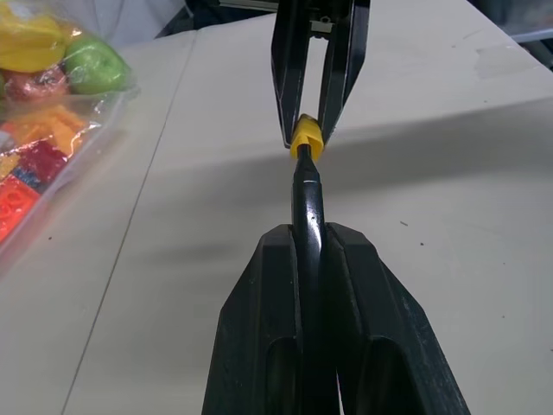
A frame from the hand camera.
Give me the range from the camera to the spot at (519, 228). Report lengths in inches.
Somewhere near 8.3 in.
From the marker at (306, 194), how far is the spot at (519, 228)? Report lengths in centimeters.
Just about 18.3 cm.
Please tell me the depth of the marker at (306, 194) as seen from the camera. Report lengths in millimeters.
That's 96 mm.
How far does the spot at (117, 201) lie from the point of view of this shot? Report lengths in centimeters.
That's 31.2 cm.
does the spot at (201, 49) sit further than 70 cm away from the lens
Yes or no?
No
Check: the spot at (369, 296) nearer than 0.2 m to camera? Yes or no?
Yes
